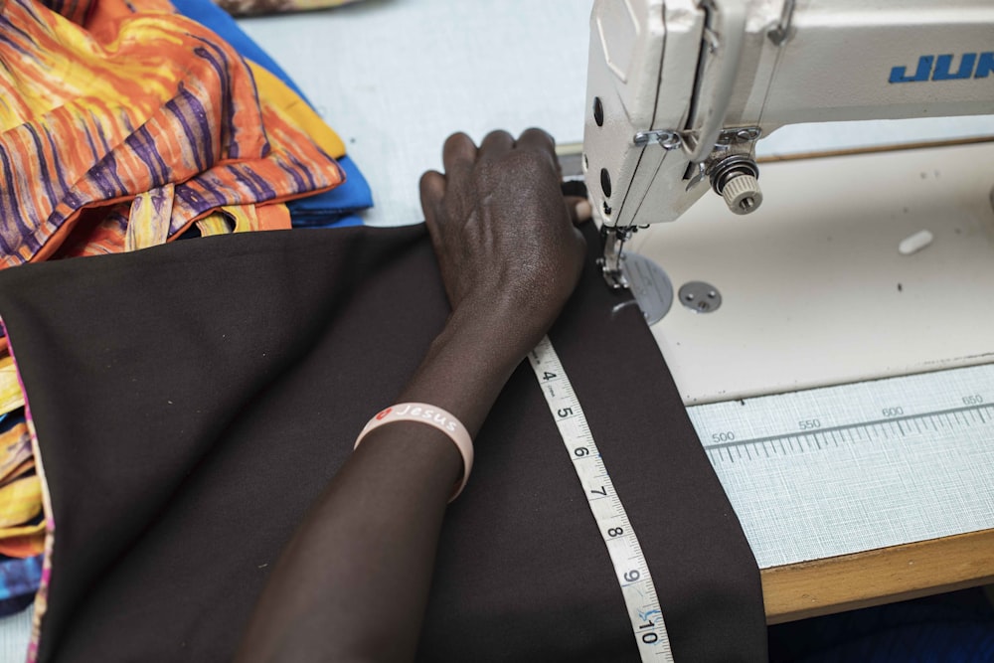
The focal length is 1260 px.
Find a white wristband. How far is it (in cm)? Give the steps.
Position in the image: (431, 420)
Edge pixels: (383, 410), (472, 452)
Span in pixels = sqrt((472 - 383)**2 + (452 - 410)**2) = 98 px
Real span ~ 5.4 cm
Distance = focal length * real span / span in pixels = 1260 * 5.4 / 98 = 69.4 cm
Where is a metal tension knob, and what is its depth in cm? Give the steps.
Position in the image: (738, 183)
Edge pixels: (726, 157), (750, 211)
Span in pixels = sqrt((750 - 726)**2 + (211 - 157)**2) = 59 px
Real span ~ 3.3 cm
Distance = focal length * real span / span in pixels = 1260 * 3.3 / 59 = 70.5 cm
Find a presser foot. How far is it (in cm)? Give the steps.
Position in the image: (614, 255)
Edge pixels: (612, 289), (615, 227)
Span in pixels = sqrt((615 - 612)**2 + (289 - 227)**2) = 62 px
Real span ~ 4.0 cm
Distance = focal length * real span / span in pixels = 1260 * 4.0 / 62 = 81.3 cm
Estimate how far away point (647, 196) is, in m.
0.731
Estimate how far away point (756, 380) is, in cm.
78.5
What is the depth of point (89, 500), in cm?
65.0
